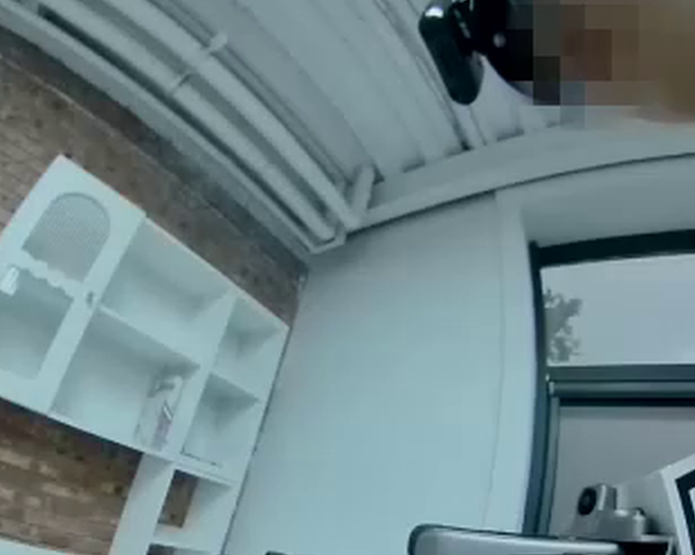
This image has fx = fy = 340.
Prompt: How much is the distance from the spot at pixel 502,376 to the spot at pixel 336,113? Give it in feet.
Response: The distance of the spot at pixel 502,376 from the spot at pixel 336,113 is about 4.5 feet.

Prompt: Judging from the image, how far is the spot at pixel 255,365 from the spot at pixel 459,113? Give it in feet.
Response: Between the spot at pixel 255,365 and the spot at pixel 459,113, the distance is 4.7 feet.

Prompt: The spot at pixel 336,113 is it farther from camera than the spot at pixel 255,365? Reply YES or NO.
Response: YES.

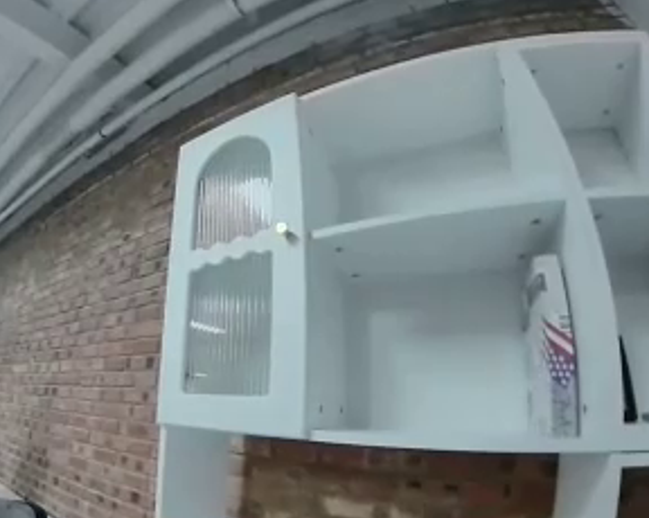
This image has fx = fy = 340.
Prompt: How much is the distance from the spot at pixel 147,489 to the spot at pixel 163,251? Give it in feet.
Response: The distance of the spot at pixel 147,489 from the spot at pixel 163,251 is about 2.7 feet.

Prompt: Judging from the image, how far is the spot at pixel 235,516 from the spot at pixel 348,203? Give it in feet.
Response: Between the spot at pixel 235,516 and the spot at pixel 348,203, the distance is 2.7 feet.

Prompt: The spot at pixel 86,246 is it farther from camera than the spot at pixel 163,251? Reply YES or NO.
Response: YES.

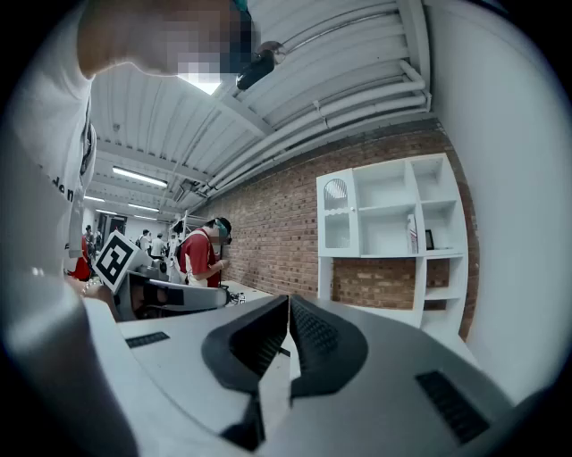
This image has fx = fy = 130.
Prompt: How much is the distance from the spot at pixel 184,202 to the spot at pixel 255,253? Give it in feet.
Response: The distance of the spot at pixel 184,202 from the spot at pixel 255,253 is about 10.6 feet.

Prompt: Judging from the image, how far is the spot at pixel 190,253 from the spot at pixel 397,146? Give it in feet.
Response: Between the spot at pixel 190,253 and the spot at pixel 397,146, the distance is 6.7 feet.

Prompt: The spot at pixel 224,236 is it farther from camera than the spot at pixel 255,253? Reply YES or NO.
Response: NO.

